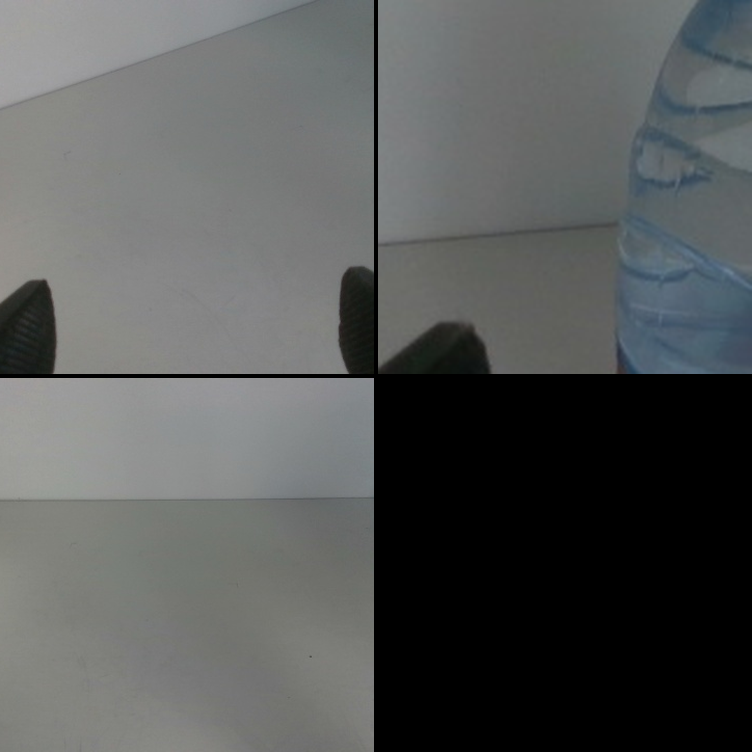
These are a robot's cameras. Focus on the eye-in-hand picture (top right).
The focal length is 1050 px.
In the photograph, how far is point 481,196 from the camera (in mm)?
377

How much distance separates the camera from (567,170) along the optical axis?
373 millimetres

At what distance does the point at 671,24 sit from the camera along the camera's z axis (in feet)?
1.12

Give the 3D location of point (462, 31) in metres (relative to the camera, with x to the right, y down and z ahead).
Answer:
(-0.032, -0.049, 0.340)

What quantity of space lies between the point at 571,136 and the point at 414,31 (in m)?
0.06

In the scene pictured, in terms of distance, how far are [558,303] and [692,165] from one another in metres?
0.16

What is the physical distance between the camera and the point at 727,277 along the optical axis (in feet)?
0.69

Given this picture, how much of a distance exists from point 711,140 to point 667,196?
0.02 metres

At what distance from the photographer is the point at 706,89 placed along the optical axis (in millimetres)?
202

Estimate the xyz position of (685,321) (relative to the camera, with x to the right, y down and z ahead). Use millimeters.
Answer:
(25, 28, 221)

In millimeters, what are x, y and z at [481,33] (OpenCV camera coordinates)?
(-26, -49, 341)

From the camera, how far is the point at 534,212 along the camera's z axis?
38.3cm

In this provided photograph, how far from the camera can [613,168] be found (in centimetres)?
37.5

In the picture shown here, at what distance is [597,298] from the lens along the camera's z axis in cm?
35.6

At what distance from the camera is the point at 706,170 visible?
202 millimetres
